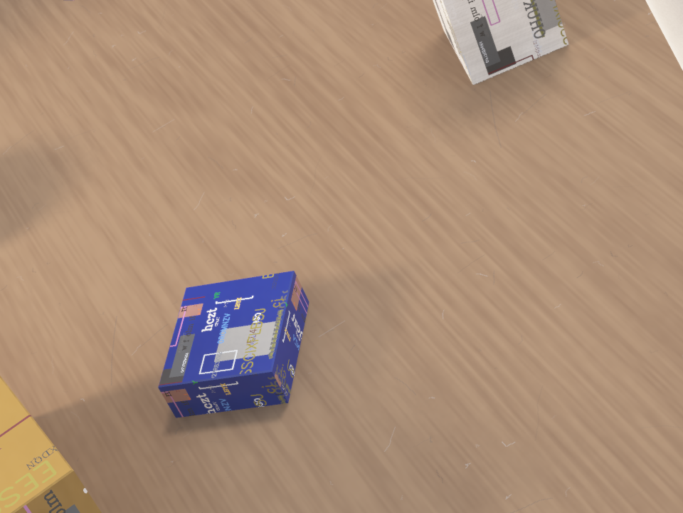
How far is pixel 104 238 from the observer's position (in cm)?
113.7

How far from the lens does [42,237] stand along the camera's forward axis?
3.810 ft

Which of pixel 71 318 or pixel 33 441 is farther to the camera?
pixel 71 318

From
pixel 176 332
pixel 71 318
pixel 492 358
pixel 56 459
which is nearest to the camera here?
pixel 56 459

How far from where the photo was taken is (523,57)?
1119mm

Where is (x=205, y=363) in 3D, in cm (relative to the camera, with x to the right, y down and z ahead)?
(-7.6, 5.9, 97.1)

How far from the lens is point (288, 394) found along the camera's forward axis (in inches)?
38.06

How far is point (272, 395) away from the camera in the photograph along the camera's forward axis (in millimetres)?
962

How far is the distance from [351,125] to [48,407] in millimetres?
272

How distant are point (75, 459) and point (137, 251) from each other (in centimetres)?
17.4

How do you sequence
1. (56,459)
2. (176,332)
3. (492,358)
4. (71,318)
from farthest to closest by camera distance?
(71,318)
(176,332)
(492,358)
(56,459)

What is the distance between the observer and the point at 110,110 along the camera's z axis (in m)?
1.248

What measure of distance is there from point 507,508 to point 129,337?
0.297m

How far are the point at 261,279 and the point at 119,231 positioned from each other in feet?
0.541

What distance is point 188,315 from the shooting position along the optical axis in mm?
1006

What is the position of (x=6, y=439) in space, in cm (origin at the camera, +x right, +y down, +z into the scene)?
(-16.9, 9.2, 88.0)

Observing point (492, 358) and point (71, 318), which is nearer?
point (492, 358)

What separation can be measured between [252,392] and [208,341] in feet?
0.142

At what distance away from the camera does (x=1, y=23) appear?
4.588ft

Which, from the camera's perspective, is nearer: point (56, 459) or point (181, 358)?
point (56, 459)

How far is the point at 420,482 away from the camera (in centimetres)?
89.0

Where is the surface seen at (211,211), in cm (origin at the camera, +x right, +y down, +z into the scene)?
(-8.4, -2.9, 111.9)

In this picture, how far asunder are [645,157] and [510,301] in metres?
0.128
